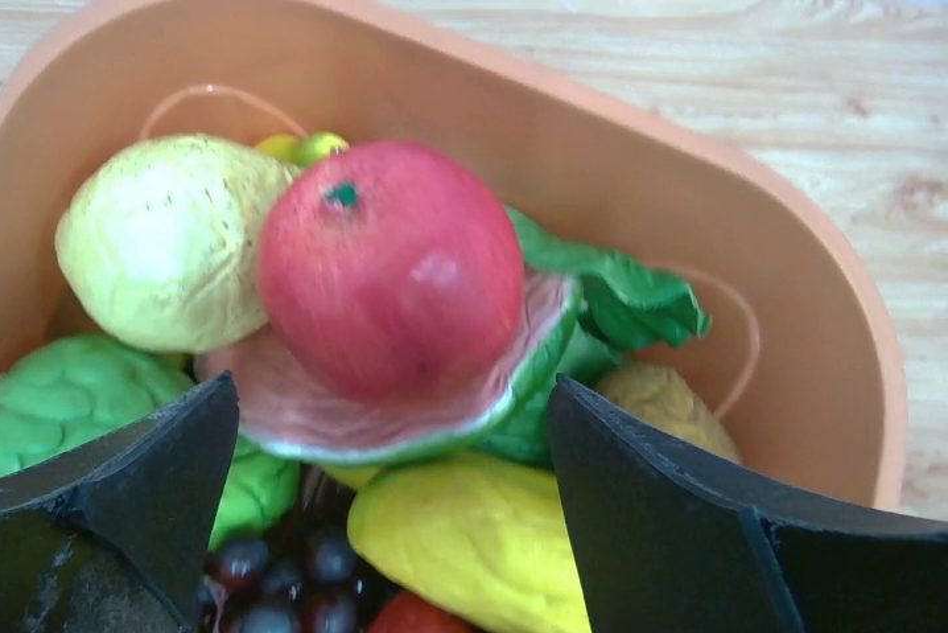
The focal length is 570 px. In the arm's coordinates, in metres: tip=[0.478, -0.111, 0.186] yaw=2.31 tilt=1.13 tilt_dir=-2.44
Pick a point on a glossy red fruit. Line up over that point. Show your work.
Glossy red fruit: pixel (390, 271)
Going straight down, the gripper lands at: (392, 390)
Offset right in the image ≈ -0.003 m
Offset up in the image ≈ 0.027 m
Image right, in the arm's axes = (cos(yaw), sin(yaw)) = (cos(2.31), sin(2.31)) = (-0.674, 0.739)
Image up, in the arm's axes = (-sin(yaw), cos(yaw)) = (-0.739, -0.674)
Move = offset right × image right + offset up × image up = -0.003 × (-0.674, 0.739) + 0.027 × (-0.739, -0.674) = (-0.018, -0.020) m
Target = tip + move = (0.478, -0.111) + (-0.018, -0.020) = (0.460, -0.131) m
Length of the move = √((-0.018)² + (-0.020)²) = 0.027 m
Lined up already (within 0.02 m)? 0.027 ≥ 0.02, so no
